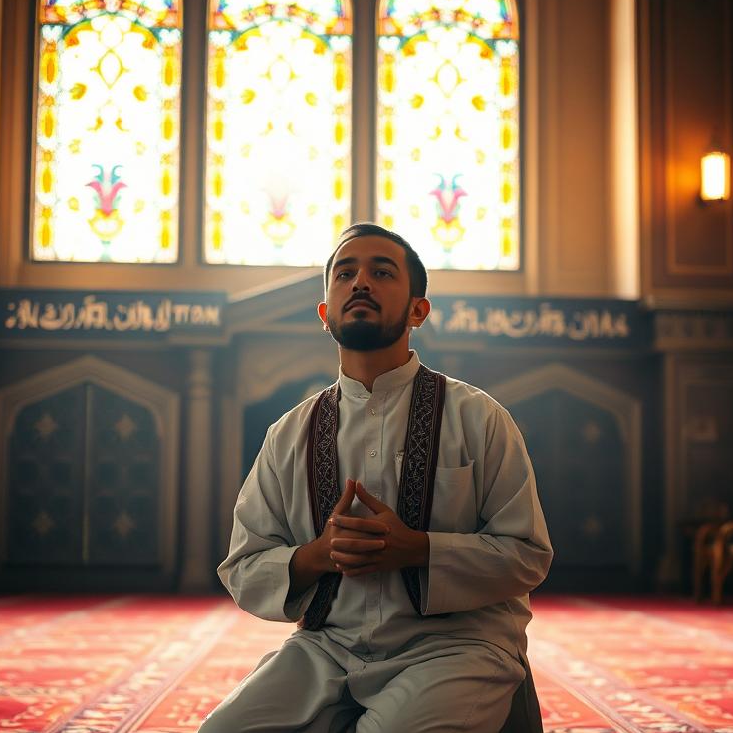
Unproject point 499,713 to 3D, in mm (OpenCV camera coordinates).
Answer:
(275, 717, 2554)

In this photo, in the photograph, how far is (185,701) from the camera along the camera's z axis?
403 centimetres

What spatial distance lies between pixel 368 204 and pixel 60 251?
2.60 meters

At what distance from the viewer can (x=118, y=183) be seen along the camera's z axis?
1046cm

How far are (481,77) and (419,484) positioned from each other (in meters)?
8.66

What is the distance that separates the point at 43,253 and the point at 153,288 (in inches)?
38.5

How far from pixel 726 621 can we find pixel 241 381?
14.3ft

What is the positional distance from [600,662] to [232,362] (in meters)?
5.30

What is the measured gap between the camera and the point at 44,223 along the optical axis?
1039 centimetres

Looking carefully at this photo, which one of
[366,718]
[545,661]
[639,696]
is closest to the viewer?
[366,718]

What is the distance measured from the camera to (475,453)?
2664mm

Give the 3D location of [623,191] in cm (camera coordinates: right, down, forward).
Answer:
(210, -143, 1015)

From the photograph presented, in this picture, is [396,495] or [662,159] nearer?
[396,495]

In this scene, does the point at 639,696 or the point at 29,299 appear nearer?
the point at 639,696

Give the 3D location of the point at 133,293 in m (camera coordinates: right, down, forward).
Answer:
(-1.80, -0.56, 9.62)

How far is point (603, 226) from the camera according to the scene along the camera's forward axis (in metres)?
10.5

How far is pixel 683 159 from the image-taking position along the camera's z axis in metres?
9.87

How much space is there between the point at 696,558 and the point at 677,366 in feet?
5.40

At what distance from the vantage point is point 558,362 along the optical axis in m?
9.93

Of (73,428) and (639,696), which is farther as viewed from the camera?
(73,428)

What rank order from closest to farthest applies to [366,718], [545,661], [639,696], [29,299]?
[366,718]
[639,696]
[545,661]
[29,299]

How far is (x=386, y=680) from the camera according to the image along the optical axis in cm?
256

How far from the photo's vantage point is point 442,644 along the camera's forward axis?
8.39 ft
